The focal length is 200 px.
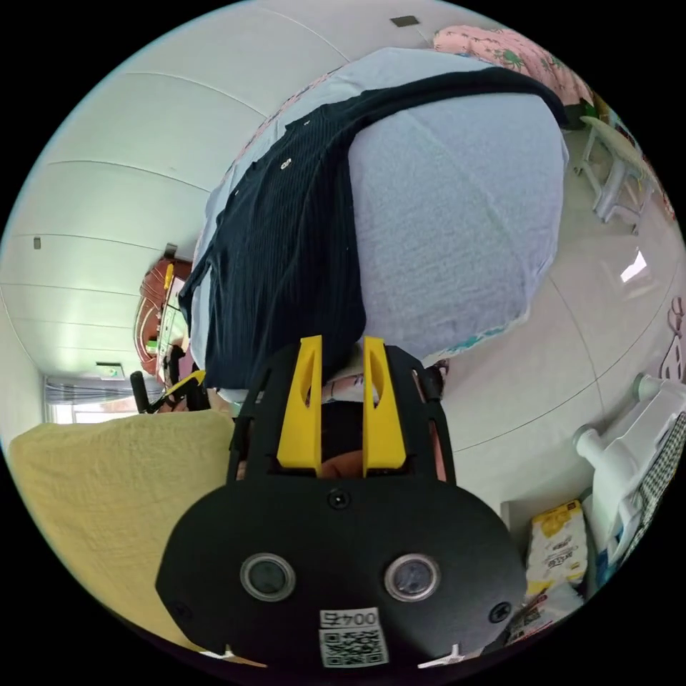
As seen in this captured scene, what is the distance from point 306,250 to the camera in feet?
0.775

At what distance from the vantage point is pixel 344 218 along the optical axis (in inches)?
8.58

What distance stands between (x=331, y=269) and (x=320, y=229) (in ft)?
0.215

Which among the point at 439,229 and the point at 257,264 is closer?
the point at 439,229

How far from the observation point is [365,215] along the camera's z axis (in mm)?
211

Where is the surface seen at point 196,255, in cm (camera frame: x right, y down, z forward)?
(-71.4, -44.9, 73.9)

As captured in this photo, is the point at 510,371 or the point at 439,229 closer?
the point at 439,229

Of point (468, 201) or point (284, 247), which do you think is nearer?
point (468, 201)

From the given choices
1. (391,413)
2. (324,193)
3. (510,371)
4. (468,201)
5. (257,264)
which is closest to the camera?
(391,413)

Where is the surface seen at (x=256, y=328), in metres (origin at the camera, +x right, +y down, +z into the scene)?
(-0.145, -0.033, 0.309)

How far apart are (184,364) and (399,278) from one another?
187.6cm

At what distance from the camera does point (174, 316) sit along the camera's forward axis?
4.863 feet

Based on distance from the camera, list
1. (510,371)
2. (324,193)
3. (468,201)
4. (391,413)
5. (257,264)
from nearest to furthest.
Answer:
(391,413) < (468,201) < (324,193) < (257,264) < (510,371)

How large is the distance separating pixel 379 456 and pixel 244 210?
0.617 metres

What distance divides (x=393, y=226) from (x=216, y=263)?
1.808 ft

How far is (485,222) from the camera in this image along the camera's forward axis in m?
0.134

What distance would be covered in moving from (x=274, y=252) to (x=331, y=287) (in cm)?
16.0

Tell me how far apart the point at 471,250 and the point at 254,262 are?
361 millimetres

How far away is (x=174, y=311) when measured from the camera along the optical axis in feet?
4.701

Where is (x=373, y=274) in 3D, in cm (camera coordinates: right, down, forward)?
(3.1, -7.9, 20.4)

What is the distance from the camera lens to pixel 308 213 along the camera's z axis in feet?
0.750

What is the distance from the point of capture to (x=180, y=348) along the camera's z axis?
57.68 inches

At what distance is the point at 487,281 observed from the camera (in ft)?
0.453
